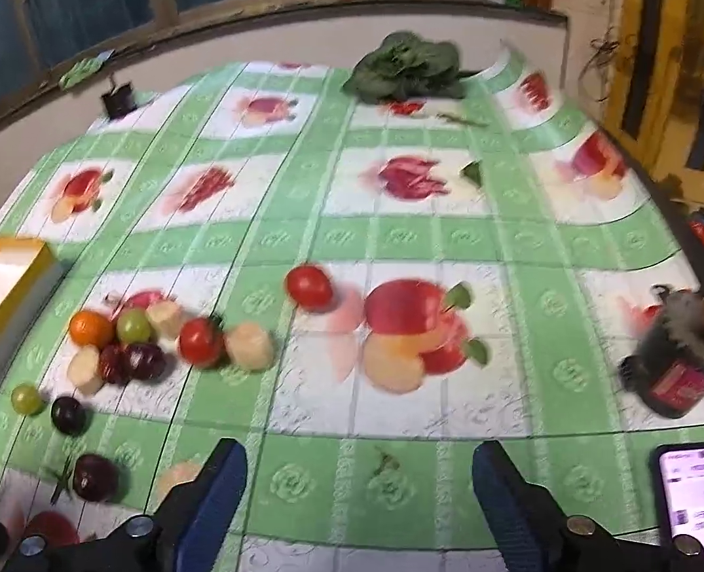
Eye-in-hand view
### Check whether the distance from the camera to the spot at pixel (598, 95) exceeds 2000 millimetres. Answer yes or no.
no

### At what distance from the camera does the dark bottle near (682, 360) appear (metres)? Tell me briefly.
The estimated depth of the dark bottle near (682, 360) from the camera is 0.153 metres.

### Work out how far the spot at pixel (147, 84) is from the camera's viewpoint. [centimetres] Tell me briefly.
Relative to the camera, the spot at pixel (147, 84) sits at a depth of 121.8 centimetres.

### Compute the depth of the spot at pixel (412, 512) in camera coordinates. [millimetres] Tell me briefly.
The range from the camera to the spot at pixel (412, 512) is 166 millimetres.

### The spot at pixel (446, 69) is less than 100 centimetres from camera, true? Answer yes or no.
yes

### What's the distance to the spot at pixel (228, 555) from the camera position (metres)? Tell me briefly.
From the lens, the spot at pixel (228, 555) is about 0.155 metres away.

